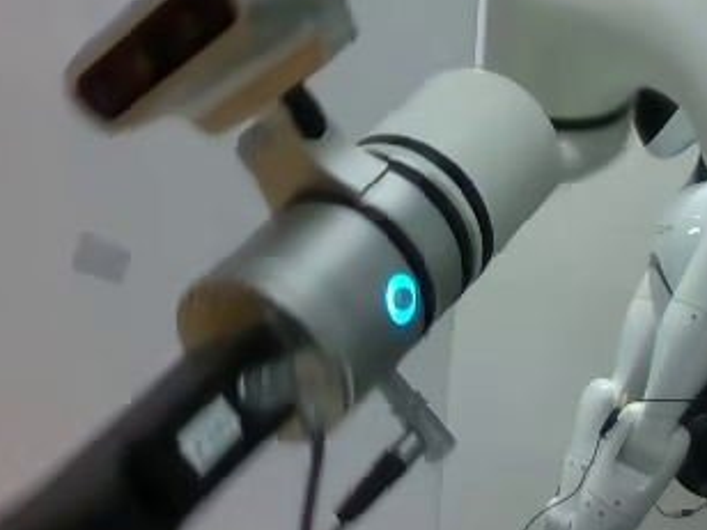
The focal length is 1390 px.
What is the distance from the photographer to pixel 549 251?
101.65 inches

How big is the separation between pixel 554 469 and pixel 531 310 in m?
0.294

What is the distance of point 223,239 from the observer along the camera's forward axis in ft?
2.627

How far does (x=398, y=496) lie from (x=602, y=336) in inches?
72.28

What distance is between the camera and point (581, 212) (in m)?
2.581

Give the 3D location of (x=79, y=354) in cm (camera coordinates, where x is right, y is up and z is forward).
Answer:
(-15.5, -5.1, 80.3)

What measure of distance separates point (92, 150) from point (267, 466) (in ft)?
0.677

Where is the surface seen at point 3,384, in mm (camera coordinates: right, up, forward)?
(-197, -67, 804)

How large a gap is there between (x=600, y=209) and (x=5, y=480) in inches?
75.04

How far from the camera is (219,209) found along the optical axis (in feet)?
2.628

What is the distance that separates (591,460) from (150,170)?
52.88 inches

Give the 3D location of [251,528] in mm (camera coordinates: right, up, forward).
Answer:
(-57, -149, 796)

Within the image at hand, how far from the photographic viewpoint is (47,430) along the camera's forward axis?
80.3 centimetres

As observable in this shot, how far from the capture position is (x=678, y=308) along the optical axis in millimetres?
1938

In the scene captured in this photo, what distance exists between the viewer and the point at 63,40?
2.648 ft

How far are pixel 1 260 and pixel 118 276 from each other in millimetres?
67

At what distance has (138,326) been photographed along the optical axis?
802 mm

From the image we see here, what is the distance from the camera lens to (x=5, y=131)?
31.78 inches
